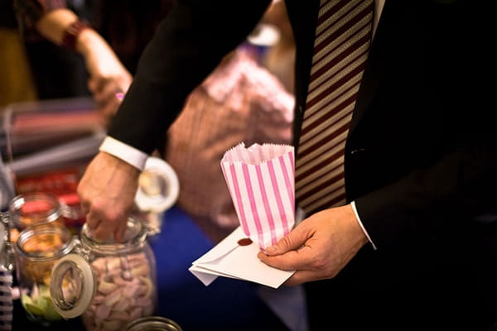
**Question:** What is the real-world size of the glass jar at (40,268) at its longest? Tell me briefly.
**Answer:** Estimated 0.5 ft.

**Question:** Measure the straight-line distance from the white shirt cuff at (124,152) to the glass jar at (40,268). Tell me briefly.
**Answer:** Close to 0.7 ft.

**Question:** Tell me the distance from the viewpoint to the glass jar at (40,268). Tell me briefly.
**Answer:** 4.2 ft from the camera.

